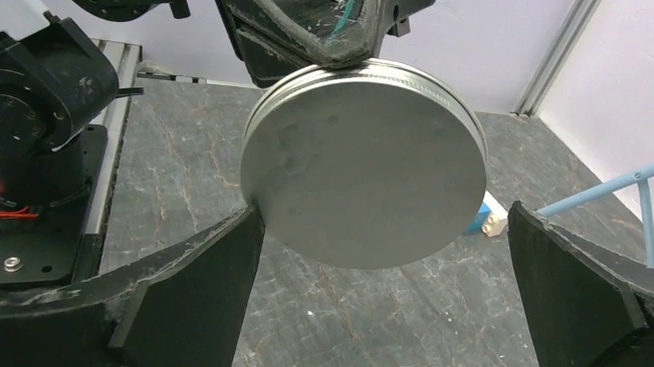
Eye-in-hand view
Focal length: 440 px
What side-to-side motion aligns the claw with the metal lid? That's 0.6 cm left.
